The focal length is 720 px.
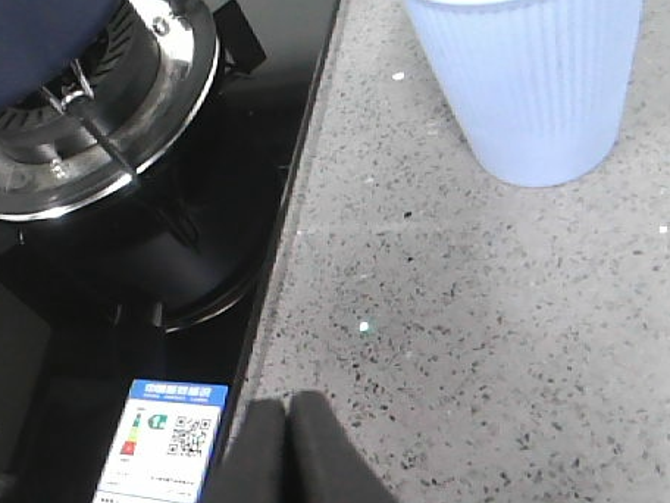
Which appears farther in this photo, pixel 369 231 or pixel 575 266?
pixel 369 231

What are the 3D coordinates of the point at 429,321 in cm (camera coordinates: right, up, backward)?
(3.6, -2.7, -27.7)

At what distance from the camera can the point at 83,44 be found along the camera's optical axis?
1.097ft

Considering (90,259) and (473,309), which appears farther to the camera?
(90,259)

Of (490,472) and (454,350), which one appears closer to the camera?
(490,472)

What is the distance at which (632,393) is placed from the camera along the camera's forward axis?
0.788 ft

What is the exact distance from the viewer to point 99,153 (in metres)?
0.37

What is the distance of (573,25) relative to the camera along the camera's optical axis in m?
0.21

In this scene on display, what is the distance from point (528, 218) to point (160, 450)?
0.556 feet

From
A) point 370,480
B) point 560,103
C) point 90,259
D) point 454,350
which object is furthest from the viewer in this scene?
point 90,259

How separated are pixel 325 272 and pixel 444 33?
0.12 meters

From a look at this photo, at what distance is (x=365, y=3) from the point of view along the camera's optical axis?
1.294 ft

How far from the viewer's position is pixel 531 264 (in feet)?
0.91

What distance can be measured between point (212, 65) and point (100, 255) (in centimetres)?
12.1

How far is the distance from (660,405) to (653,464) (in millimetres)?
19

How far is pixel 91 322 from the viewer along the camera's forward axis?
1.067 ft

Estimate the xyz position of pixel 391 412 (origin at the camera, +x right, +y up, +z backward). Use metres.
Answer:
(0.020, -0.058, -0.261)

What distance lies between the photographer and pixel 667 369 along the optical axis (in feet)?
0.79

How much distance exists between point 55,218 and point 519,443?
256mm

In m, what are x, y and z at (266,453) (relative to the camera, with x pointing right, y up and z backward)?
(-0.009, -0.026, -0.092)

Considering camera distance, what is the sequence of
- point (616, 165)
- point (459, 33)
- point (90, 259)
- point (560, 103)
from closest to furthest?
point (459, 33) → point (560, 103) → point (616, 165) → point (90, 259)

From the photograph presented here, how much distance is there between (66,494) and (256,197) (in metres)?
0.15

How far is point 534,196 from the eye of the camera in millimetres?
293
